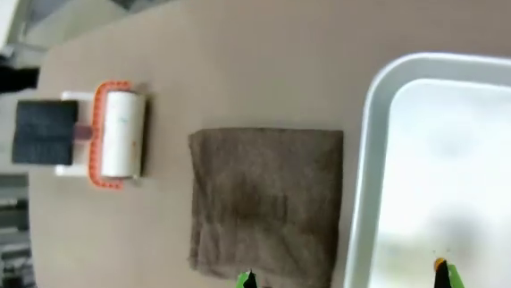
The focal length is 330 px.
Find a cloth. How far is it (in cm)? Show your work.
Position in the image: (266, 209)
Edge pixels: (261, 285), (266, 128)
Size in the image = sqrt((266 - 261)**2 + (285 - 128)**2) = 157 px
Real size ~ 14.9 cm
Distance from the camera = focal length * real size / size in the image = 330 * 14.9 / 157 = 31.3 cm
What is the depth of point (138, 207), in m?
0.405
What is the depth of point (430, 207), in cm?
24.7
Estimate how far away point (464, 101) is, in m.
0.233
